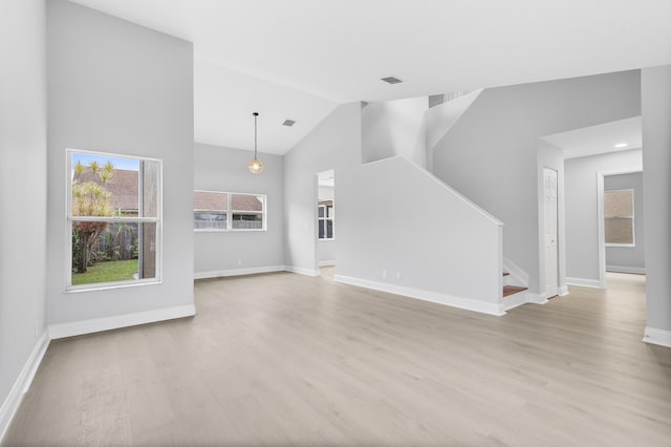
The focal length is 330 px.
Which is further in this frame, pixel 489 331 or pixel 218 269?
pixel 218 269

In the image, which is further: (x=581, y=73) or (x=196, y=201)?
(x=196, y=201)

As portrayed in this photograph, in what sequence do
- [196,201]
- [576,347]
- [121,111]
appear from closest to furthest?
[576,347], [121,111], [196,201]

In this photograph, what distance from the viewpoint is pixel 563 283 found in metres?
5.52

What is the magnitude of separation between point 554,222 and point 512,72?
290 cm

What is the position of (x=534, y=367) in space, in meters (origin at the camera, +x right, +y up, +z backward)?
(1.61, -1.17, -2.65)

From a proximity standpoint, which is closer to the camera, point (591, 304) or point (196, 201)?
point (591, 304)

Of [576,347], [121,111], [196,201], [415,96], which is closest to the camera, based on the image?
[576,347]

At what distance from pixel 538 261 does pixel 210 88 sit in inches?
237

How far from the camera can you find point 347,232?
21.8ft

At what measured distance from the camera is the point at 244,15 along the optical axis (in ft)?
10.9

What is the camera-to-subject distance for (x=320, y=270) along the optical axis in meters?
8.77

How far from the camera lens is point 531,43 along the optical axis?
306 centimetres

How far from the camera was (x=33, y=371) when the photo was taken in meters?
2.56

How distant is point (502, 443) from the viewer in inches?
67.2

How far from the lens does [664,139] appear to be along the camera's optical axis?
3.13 metres

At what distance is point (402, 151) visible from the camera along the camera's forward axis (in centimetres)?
692

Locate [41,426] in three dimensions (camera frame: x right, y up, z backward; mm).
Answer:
(-1713, -1182, -1897)

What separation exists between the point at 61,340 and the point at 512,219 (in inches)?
242

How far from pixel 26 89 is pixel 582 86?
6360mm

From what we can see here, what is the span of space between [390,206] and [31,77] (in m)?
4.71

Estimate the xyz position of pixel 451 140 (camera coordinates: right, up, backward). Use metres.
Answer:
(2.28, 1.64, -6.40)

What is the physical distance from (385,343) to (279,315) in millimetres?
1634
